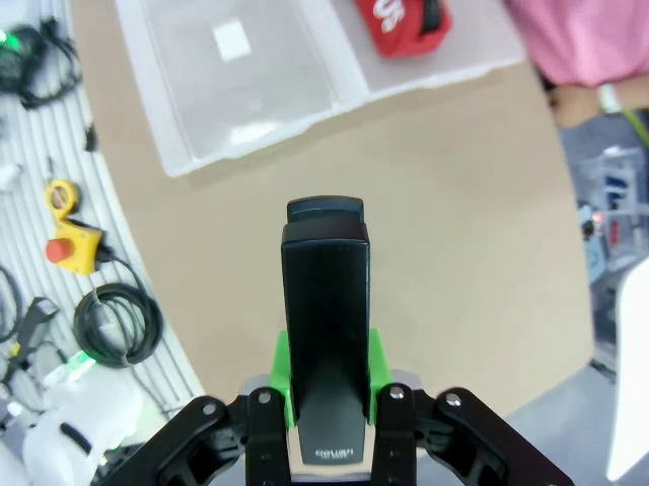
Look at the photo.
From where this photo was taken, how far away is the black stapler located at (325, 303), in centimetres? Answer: It's about 10.8 centimetres away.
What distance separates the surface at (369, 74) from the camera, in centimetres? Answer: The camera is 41.3 centimetres from the surface at (369, 74).
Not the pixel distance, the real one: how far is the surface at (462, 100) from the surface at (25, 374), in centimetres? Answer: I get 92.5 centimetres.
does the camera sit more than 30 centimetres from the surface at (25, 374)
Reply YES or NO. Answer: YES
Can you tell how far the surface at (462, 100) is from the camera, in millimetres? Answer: The surface at (462, 100) sits about 428 millimetres away.
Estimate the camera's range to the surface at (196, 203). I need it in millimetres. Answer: Estimated at 422 millimetres.
